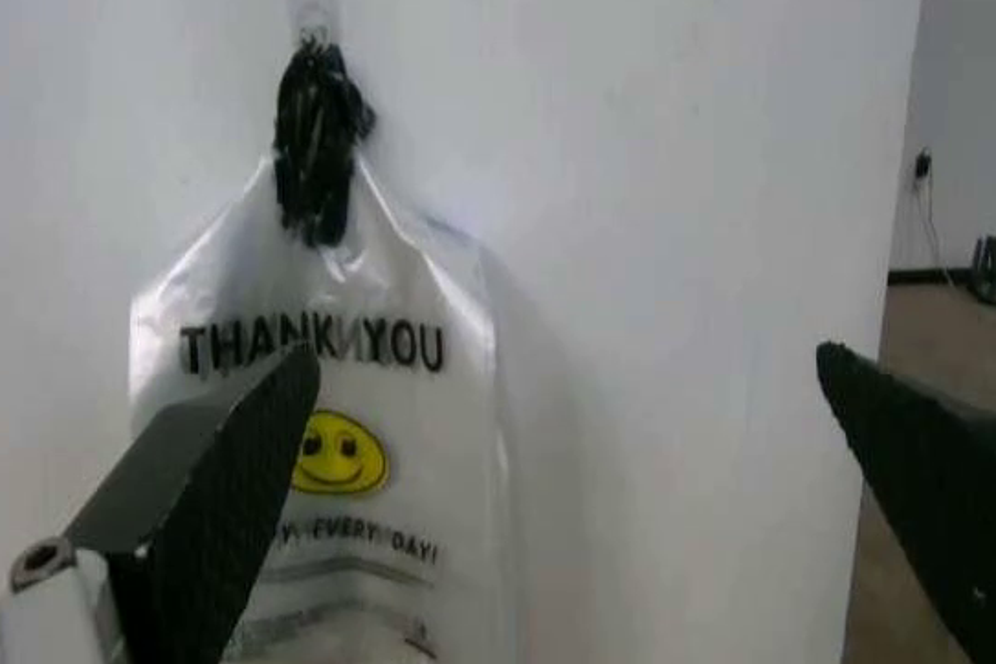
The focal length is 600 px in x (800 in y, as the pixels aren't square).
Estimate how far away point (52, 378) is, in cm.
55.8
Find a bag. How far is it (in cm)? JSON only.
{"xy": [384, 575], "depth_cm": 55.1}
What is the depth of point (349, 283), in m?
0.508
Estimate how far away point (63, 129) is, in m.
0.512
